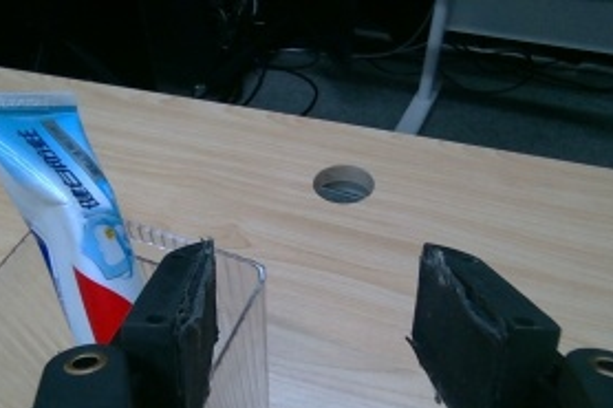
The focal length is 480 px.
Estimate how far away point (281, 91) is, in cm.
172.1
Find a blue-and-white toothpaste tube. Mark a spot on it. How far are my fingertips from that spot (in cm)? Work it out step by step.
Where the fingertips would meet: pixel (314, 292), depth ≈ 11.2 cm
Blue-and-white toothpaste tube: pixel (23, 126), depth ≈ 18.8 cm
Ahead = object depth - fingertip depth = 18.8 - 11.2 = 7.6 cm
Right of the fingertips ≈ -10.9 cm
Down from the fingertips ≈ -6.1 cm
Distance = sqrt(ahead^2 + right^2 + down^2) = sqrt(7.6^2 + (-10.9)^2 + (-6.1)^2) = 14.6 cm
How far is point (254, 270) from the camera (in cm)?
18.4
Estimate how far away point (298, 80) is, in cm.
175.9
